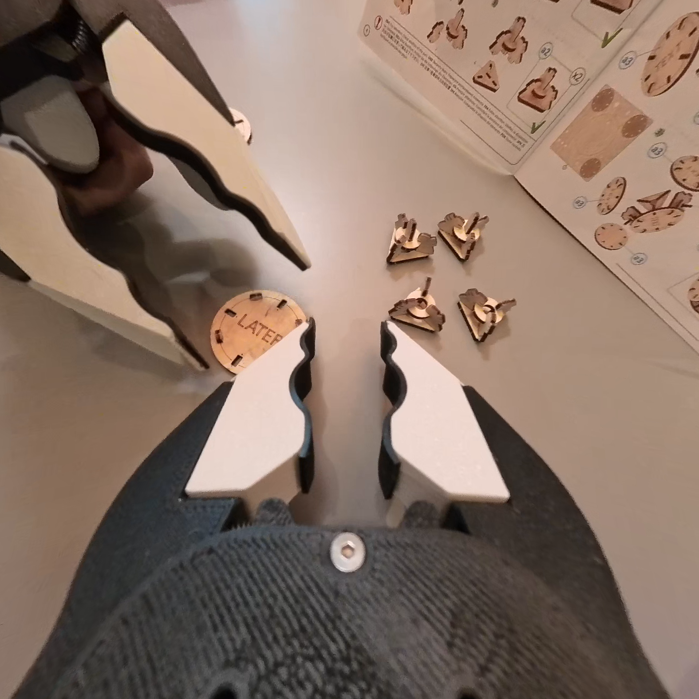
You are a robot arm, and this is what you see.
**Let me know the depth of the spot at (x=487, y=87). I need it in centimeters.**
21.2 centimeters

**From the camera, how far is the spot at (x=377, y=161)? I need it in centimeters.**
22.2 centimeters

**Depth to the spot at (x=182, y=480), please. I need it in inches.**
2.6 inches

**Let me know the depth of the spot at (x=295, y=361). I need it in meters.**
0.103 meters

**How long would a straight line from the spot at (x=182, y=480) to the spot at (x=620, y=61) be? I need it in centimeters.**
29.6 centimeters

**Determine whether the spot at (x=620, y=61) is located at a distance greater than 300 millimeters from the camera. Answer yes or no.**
no

